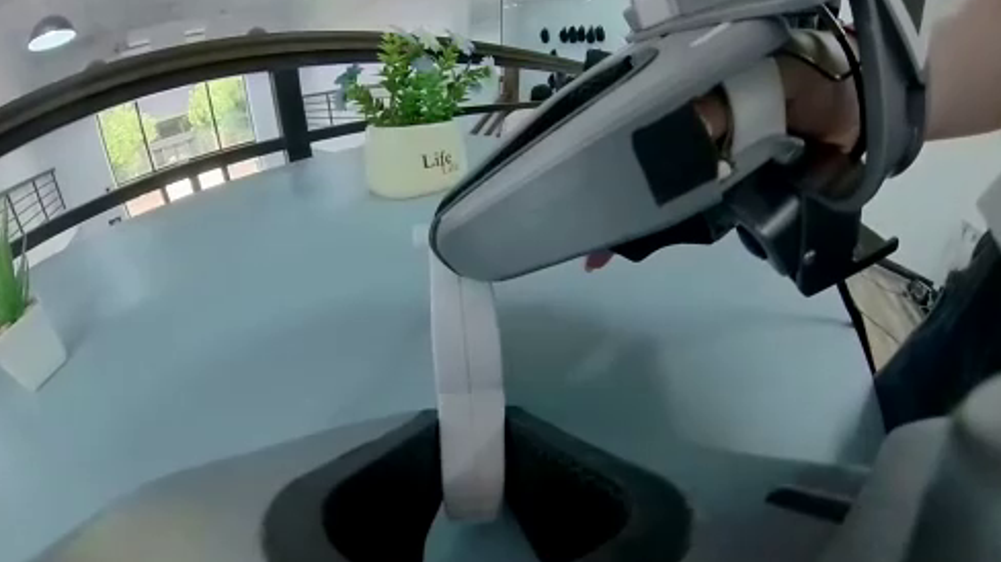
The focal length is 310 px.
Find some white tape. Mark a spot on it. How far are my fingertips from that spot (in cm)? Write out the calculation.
Where the fingertips would meet: pixel (489, 404), depth ≈ 11.0 cm
White tape: pixel (468, 353), depth ≈ 9.6 cm
Forward = object depth − fingertip depth = 9.6 − 11.0 = -1.4 cm
Right of the fingertips ≈ -0.8 cm
Down from the fingertips ≈ -2.4 cm
Total distance = √(forward² + right² + down²) = √((-1.4)² + (-0.8)² + (-2.4)²) = 2.9 cm
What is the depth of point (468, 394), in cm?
9.3
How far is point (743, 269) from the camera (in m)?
0.202
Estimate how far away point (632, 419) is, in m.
0.111
